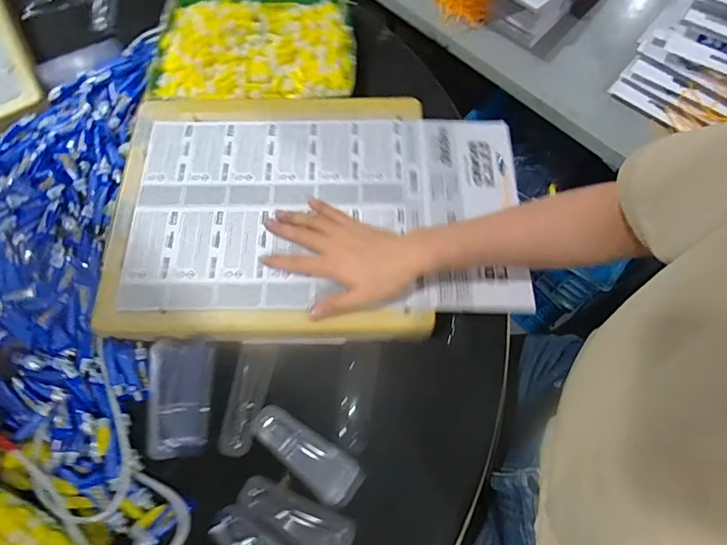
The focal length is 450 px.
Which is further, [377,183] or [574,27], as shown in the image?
[574,27]

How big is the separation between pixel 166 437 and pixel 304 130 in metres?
0.37

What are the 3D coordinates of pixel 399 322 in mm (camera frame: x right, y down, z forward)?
(36, 49, 448)

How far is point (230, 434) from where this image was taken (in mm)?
443

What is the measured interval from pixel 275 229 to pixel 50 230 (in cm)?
25.7

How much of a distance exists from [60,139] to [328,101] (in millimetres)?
328

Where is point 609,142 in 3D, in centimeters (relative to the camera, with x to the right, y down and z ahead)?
(30.7, -16.3, 56.6)

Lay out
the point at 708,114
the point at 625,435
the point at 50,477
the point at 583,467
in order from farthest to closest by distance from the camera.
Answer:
the point at 708,114 > the point at 50,477 > the point at 583,467 > the point at 625,435

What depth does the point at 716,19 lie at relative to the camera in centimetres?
48.2

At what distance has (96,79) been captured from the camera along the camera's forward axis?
1.906 ft

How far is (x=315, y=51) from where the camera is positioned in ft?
2.02

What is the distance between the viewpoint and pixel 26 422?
0.44 metres

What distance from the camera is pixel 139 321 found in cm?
45.0

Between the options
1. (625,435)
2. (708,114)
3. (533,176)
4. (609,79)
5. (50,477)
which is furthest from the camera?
(533,176)

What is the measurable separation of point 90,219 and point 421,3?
541 mm

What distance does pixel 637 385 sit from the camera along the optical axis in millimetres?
265

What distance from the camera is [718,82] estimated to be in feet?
1.70

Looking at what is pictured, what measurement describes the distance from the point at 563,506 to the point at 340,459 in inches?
7.68

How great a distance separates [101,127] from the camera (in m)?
0.56

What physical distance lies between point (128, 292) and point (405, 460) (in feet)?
1.06

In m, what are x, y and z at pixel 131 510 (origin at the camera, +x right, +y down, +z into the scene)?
(-0.211, 0.217, 0.413)

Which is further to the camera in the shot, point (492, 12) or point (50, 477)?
point (492, 12)
